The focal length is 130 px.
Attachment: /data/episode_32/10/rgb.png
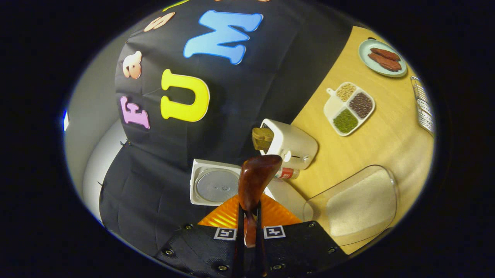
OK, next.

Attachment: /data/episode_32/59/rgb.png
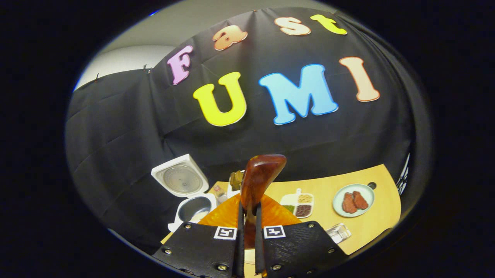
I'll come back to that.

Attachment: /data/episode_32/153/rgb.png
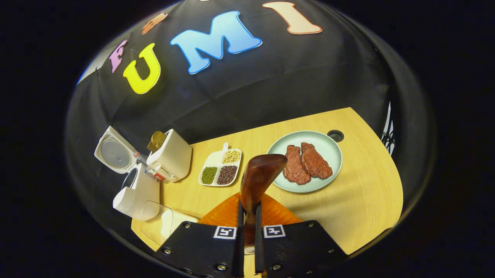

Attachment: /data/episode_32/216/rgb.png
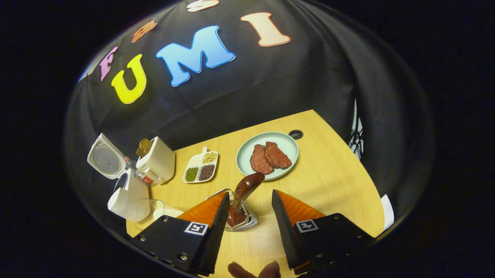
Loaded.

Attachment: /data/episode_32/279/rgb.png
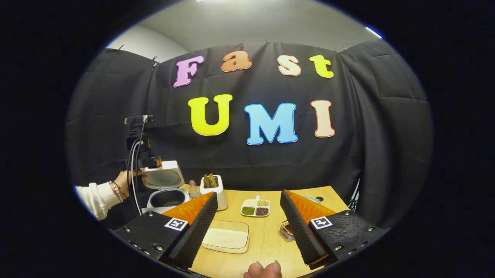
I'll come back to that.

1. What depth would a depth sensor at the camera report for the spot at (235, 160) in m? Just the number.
0.805
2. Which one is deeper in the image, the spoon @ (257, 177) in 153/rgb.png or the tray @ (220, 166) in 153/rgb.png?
tray
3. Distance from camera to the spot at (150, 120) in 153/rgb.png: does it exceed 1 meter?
No
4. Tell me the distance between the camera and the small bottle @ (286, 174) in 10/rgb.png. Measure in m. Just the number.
0.444
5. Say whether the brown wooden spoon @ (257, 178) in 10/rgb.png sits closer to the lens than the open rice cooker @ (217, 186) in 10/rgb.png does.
Yes
